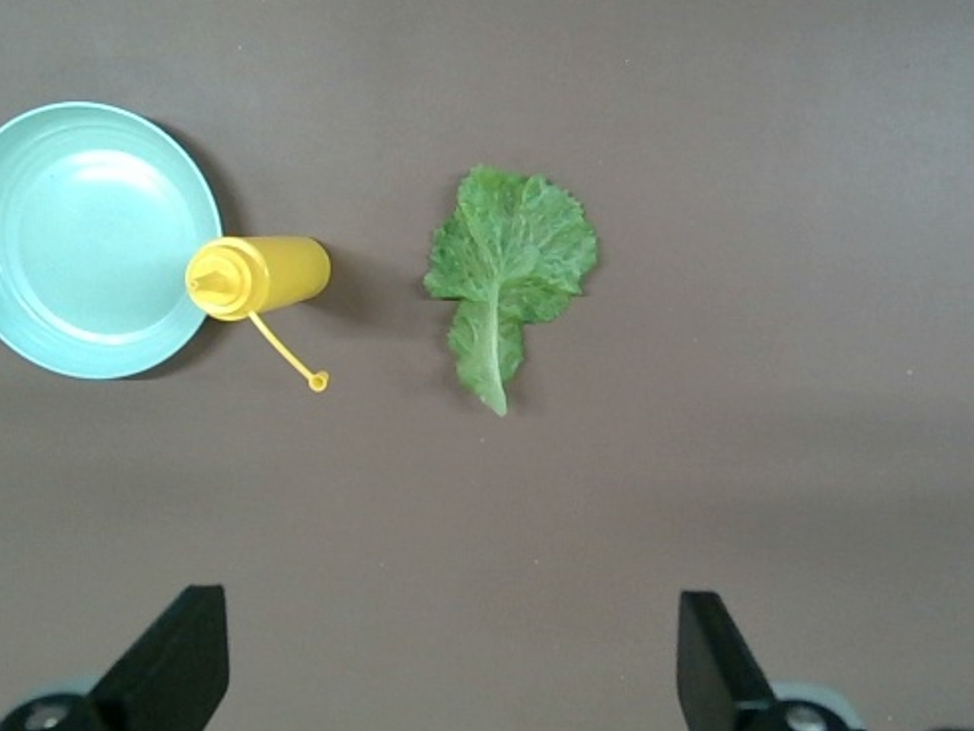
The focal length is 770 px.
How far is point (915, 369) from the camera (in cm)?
57.0
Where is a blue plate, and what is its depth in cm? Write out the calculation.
Location: (82, 214)
Edge pixels: (57, 371), (109, 107)
Size in the image = √((109 - 57)² + (371 - 107)²) = 269 px
Actual size ≈ 19.7 cm
Depth = focal length × actual size / size in the image = 770 × 19.7 / 269 = 56.4 cm
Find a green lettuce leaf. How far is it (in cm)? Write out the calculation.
Location: (516, 245)
Edge pixels: (452, 348), (552, 185)
Size in the image = √((552 - 452)² + (348 - 185)²) = 191 px
Actual size ≈ 13.8 cm
Depth = focal length × actual size / size in the image = 770 × 13.8 / 191 = 55.6 cm
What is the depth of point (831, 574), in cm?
59.4
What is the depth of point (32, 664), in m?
0.62
